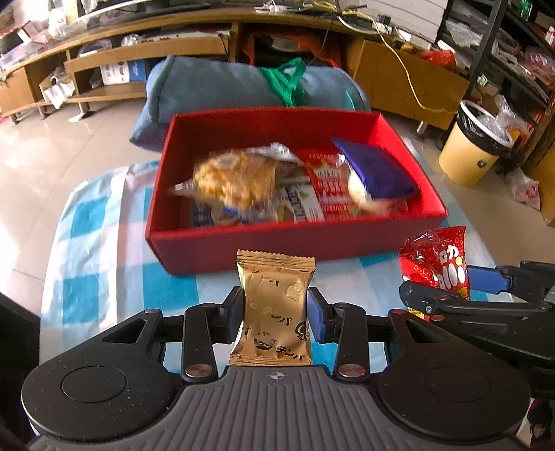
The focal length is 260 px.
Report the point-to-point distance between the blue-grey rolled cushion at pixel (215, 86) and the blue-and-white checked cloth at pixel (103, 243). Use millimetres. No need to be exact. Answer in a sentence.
The blue-grey rolled cushion at pixel (215, 86) and the blue-and-white checked cloth at pixel (103, 243) sit about 239 millimetres from each other.
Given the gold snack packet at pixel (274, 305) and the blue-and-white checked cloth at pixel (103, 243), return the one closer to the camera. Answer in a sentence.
In the comparison between the gold snack packet at pixel (274, 305) and the blue-and-white checked cloth at pixel (103, 243), the closer to the camera is the gold snack packet.
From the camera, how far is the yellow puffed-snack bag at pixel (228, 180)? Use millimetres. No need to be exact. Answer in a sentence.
The image puts the yellow puffed-snack bag at pixel (228, 180) at a depth of 215 millimetres.
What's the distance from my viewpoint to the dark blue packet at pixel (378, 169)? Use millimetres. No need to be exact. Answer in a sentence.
In this image, the depth of the dark blue packet at pixel (378, 169) is roughly 252 millimetres.
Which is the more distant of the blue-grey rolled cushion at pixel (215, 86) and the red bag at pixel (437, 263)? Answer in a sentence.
For the blue-grey rolled cushion at pixel (215, 86) versus the red bag at pixel (437, 263), the deeper object is the blue-grey rolled cushion.
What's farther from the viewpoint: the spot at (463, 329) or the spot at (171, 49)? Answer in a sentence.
Of the spot at (463, 329) and the spot at (171, 49), the more remote from the camera is the spot at (171, 49).
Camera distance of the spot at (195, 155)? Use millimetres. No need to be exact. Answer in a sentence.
Relative to the camera, the spot at (195, 155) sits at a depth of 316 millimetres.
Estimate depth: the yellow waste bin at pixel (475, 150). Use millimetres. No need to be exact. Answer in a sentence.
Seen from the camera, the yellow waste bin at pixel (475, 150) lies at a depth of 662 millimetres.
